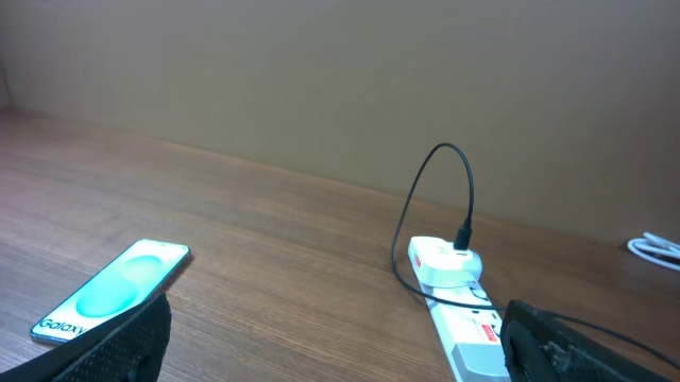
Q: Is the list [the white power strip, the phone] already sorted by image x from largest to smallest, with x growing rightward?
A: yes
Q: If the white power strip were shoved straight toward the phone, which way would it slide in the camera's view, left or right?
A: left
